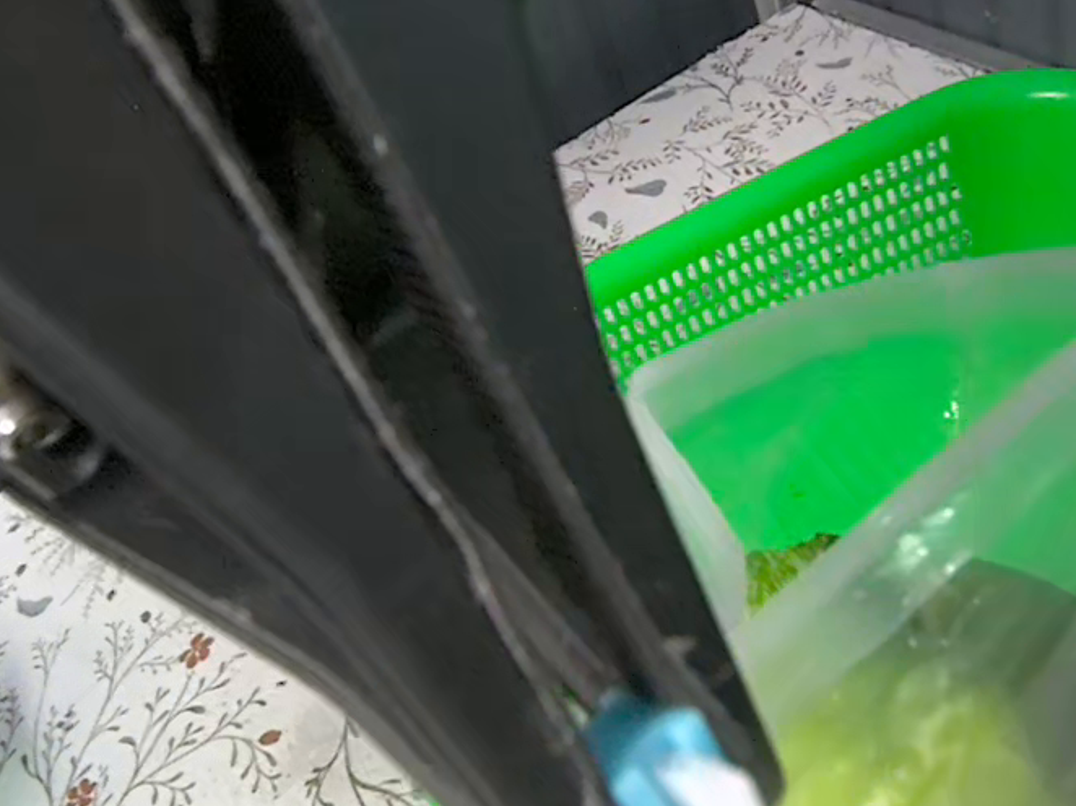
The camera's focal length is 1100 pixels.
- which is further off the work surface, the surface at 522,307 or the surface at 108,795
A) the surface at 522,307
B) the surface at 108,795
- A) the surface at 522,307
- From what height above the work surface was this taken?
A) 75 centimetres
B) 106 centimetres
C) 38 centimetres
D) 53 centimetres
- C) 38 centimetres
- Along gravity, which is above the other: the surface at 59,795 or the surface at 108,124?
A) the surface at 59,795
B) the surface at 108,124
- B) the surface at 108,124
